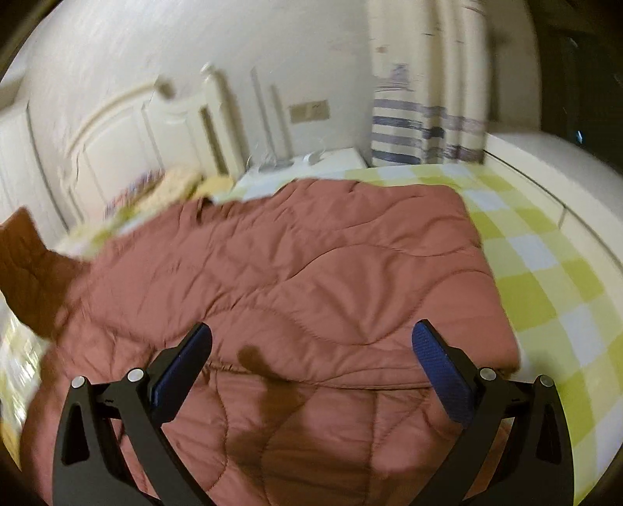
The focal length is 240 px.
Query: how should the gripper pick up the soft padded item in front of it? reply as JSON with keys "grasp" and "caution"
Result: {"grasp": "pinch a raised fold of the fabric between the fingers", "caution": "lift slowly so it doesn't slip or snag"}
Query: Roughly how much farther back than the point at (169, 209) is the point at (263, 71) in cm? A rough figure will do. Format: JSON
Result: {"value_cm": 45}
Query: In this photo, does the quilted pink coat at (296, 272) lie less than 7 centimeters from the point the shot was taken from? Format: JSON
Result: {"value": false}
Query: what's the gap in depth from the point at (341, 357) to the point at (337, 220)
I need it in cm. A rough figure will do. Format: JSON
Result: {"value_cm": 8}
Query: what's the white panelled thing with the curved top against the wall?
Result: It's the headboard of the bed.
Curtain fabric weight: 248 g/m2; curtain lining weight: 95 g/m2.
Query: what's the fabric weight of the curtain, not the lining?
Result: 248 g/m2
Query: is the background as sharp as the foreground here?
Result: No, it's softer and blurrier.
